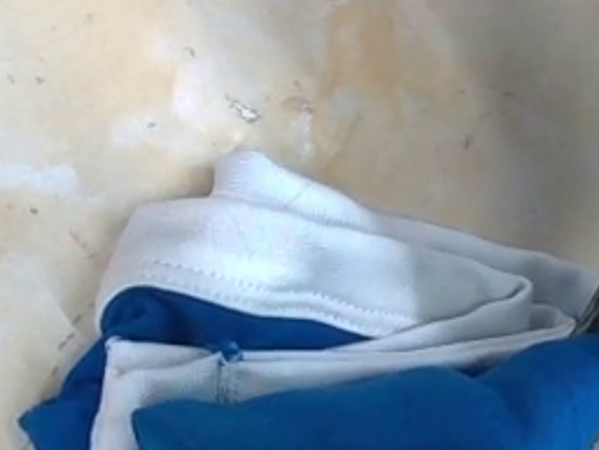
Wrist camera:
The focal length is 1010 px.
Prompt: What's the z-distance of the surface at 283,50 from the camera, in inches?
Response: About 8.1in

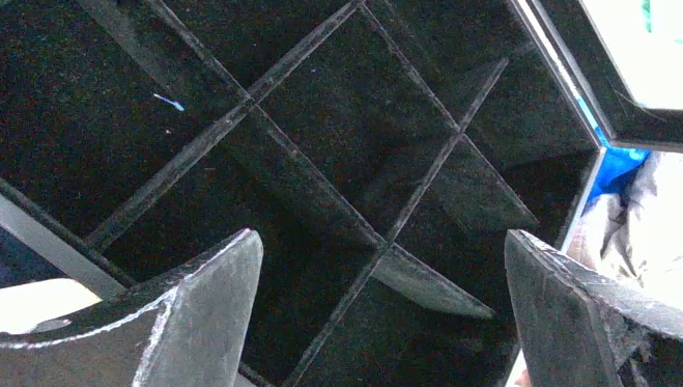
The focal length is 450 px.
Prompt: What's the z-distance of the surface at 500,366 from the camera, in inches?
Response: About 8.4in

